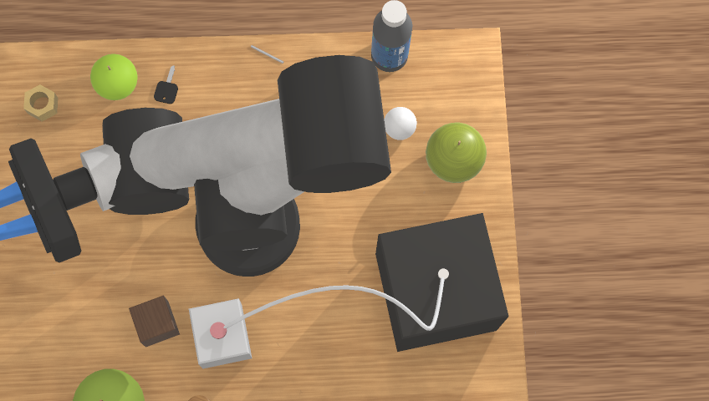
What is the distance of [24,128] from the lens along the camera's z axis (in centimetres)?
151.5

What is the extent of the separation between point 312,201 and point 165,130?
0.772ft

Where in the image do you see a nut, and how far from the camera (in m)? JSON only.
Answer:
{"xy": [37, 94], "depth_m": 1.515}

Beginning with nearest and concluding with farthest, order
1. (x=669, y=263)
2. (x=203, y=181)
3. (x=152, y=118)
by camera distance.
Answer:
(x=203, y=181) → (x=152, y=118) → (x=669, y=263)

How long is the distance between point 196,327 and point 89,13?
106.8cm

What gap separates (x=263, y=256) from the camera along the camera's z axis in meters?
1.439

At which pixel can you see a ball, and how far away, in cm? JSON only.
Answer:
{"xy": [400, 123], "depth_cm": 148.0}

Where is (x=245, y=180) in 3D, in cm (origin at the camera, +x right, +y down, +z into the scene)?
(-11.6, -2.2, 123.2)

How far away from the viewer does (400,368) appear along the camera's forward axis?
1439 millimetres

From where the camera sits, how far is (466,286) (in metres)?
1.352

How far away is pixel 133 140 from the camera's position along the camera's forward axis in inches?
55.06

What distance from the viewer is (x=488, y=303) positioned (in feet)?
4.419

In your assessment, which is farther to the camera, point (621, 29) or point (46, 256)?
point (621, 29)

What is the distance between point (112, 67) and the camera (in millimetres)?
1480

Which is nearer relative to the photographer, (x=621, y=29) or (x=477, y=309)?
(x=477, y=309)

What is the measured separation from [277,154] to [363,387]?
1.301 feet

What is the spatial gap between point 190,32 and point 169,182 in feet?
3.160

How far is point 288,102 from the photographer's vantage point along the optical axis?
111.6 centimetres

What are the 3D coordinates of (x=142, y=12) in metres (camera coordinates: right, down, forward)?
(-0.416, -0.369, 2.274)
